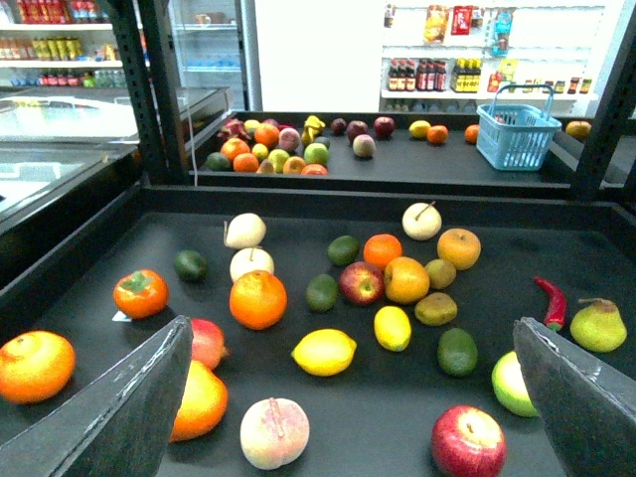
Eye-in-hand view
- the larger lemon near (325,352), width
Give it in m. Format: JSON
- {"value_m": 0.077}
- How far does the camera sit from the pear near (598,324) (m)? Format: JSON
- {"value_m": 0.651}
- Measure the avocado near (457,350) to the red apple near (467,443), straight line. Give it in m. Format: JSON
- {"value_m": 0.175}
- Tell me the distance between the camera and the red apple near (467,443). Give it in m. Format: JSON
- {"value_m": 0.458}
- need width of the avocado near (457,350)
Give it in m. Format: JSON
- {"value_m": 0.062}
